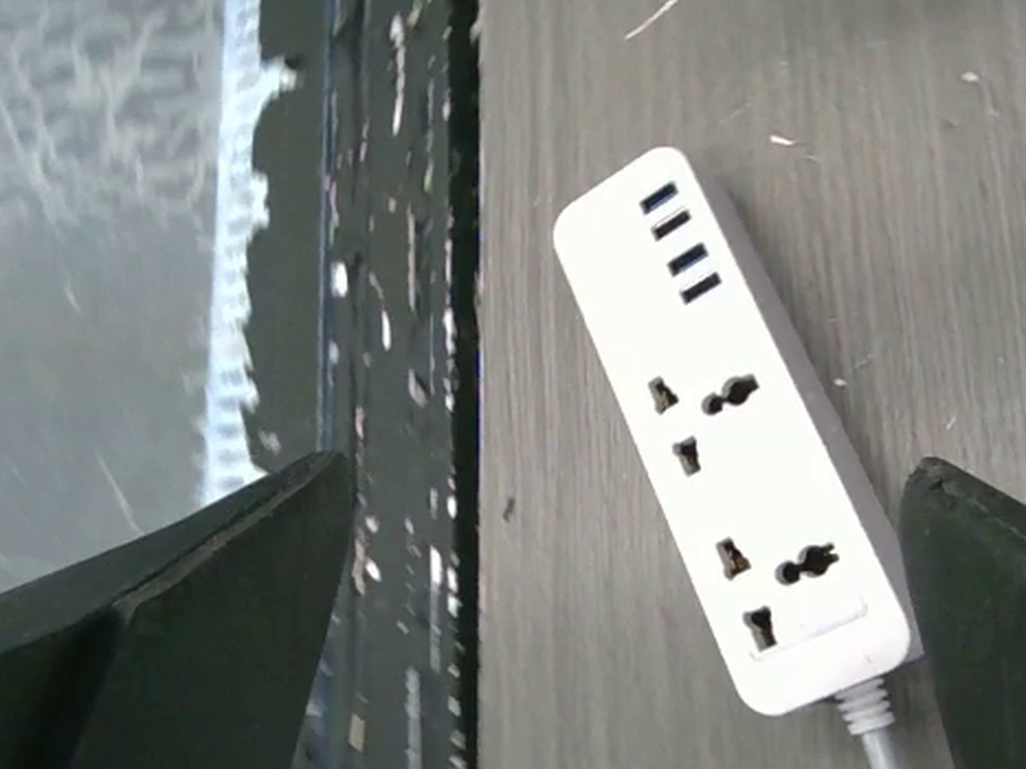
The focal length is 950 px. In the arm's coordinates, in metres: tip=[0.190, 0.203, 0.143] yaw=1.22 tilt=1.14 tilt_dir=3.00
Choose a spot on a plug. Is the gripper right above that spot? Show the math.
Plug: pixel (787, 539)
Going straight down, the gripper lands at: (793, 515)
Offset right in the picture ≈ -0.002 m
Offset up in the picture ≈ -0.006 m
Picture right, in the arm's axes = (cos(yaw), sin(yaw)) = (cos(1.22), sin(1.22)) = (0.344, 0.939)
Picture up, in the arm's axes = (-sin(yaw), cos(yaw)) = (-0.939, 0.344)
Move = offset right · picture right + offset up · picture up = -0.002 · (0.344, 0.939) + (-0.006) · (-0.939, 0.344) = (0.005, -0.004) m
Goal = tip + move = (0.190, 0.203) + (0.005, -0.004) = (0.195, 0.199) m
Length of the move = √(0.005² + (-0.004)²) = 0.006 m
Lined up (within 0.02 m)? 0.006 < 0.02, so yes
